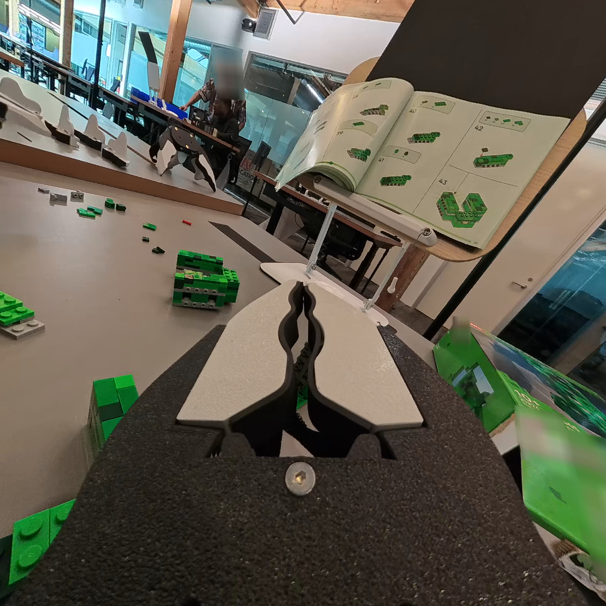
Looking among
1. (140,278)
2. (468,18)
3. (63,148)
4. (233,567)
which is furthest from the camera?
(63,148)

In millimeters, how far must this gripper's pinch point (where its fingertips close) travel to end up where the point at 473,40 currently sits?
477

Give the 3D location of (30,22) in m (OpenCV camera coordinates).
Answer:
(-4.406, -4.544, 4.115)

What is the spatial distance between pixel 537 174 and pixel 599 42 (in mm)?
165

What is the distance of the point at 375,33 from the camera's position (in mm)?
3493

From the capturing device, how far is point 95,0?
4663 millimetres

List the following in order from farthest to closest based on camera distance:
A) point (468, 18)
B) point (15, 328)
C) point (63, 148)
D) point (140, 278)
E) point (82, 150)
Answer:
point (82, 150) → point (63, 148) → point (468, 18) → point (140, 278) → point (15, 328)

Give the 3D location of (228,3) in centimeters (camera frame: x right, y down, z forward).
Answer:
(-141.5, -565.3, 480.1)

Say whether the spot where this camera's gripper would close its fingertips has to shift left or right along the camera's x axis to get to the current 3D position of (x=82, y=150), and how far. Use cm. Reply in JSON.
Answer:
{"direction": "left", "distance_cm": 41.9}

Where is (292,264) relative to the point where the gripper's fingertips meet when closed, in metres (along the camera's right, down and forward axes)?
(-0.022, -0.072, 0.390)

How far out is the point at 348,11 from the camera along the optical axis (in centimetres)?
358.8

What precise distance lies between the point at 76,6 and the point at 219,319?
26.805 feet

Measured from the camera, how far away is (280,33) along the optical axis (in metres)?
4.303

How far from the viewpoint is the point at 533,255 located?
2904mm

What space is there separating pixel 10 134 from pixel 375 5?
16.304ft

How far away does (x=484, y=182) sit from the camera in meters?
0.325

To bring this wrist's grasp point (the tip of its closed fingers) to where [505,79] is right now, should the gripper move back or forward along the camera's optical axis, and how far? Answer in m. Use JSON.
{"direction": "forward", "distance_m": 0.189}

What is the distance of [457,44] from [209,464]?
22.10 inches

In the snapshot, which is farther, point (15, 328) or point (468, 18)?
point (468, 18)

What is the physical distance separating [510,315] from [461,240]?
3.528 metres

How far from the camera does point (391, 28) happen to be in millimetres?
3378

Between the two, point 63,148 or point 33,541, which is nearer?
point 33,541

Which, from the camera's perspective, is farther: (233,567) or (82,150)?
(82,150)

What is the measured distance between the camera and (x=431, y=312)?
356.8 cm

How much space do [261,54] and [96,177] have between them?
19.407 ft

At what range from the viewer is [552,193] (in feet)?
9.048

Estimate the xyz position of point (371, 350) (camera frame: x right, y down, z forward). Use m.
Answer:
(0.023, 0.016, 0.085)
